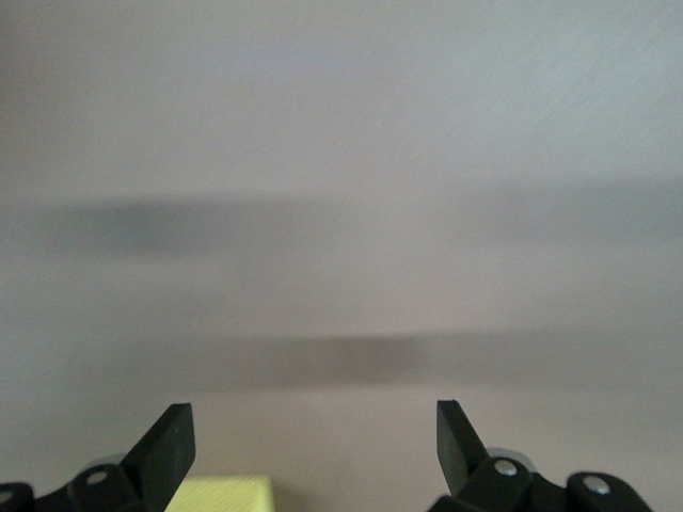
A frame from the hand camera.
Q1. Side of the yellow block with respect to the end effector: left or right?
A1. Left.

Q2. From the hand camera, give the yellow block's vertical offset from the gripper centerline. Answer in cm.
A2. Down by 10.2 cm.

